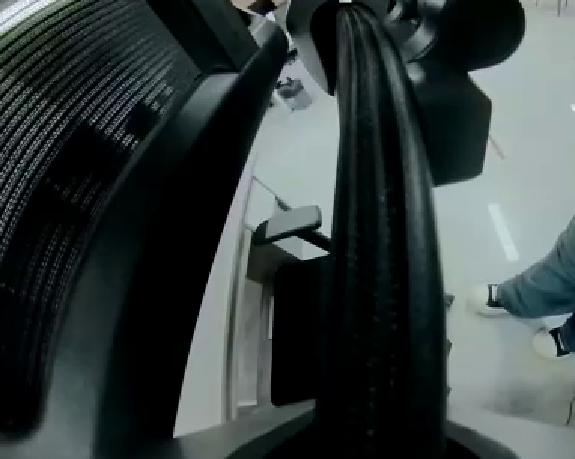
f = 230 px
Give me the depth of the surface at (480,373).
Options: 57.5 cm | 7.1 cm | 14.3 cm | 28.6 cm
57.5 cm
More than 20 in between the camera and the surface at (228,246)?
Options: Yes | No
Yes
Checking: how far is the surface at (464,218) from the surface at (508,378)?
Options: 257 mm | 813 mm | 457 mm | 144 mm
813 mm
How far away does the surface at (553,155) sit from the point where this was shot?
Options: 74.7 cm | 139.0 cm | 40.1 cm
74.7 cm
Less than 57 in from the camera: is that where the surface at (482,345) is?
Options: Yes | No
Yes
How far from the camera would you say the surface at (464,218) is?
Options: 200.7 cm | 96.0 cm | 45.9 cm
96.0 cm
